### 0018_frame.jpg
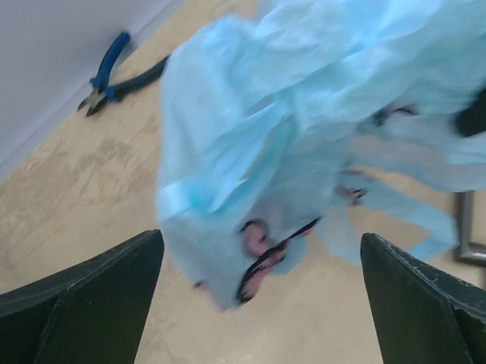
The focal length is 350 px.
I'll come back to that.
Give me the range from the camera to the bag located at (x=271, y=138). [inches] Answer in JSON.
{"answer_in": 5.1}
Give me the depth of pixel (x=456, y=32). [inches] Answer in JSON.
{"answer_in": 4.3}
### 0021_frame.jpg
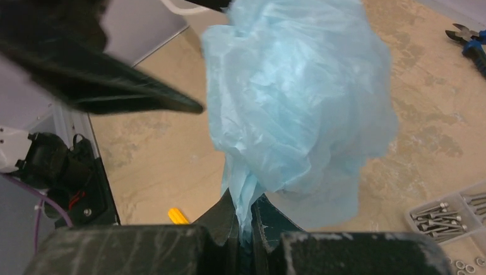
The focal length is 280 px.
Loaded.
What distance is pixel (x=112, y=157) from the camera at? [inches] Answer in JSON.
{"answer_in": 23.3}
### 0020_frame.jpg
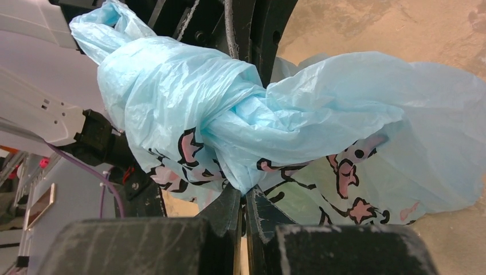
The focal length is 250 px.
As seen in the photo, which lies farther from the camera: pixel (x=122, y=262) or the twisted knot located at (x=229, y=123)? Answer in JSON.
{"answer": "twisted knot located at (x=229, y=123)"}
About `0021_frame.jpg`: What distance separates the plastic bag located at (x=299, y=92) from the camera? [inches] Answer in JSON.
{"answer_in": 4.0}
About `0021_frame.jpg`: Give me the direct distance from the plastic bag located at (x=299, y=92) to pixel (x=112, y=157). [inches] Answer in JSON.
{"answer_in": 22.8}
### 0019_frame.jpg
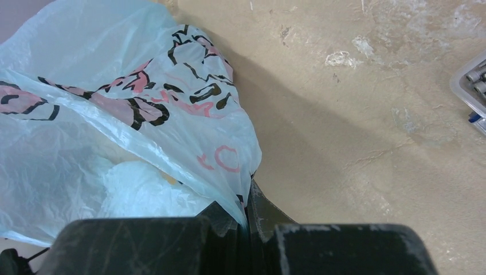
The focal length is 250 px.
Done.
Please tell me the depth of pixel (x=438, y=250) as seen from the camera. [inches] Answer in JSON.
{"answer_in": 8.1}
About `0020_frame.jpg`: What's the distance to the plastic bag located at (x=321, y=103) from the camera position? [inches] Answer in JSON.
{"answer_in": 4.0}
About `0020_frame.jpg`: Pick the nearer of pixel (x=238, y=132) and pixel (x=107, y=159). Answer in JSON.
{"answer": "pixel (x=238, y=132)"}
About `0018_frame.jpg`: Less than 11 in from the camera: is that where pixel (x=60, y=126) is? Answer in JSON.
{"answer": false}
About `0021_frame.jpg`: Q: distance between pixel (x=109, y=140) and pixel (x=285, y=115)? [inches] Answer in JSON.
{"answer_in": 23.8}
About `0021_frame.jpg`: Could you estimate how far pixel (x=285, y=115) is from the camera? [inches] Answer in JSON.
{"answer_in": 3.9}
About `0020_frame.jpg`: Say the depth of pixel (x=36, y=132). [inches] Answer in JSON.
{"answer_in": 15.2}
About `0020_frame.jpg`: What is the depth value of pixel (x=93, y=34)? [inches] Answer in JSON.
{"answer_in": 5.2}
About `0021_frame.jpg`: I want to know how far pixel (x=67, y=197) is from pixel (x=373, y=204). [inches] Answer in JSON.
{"answer_in": 22.4}
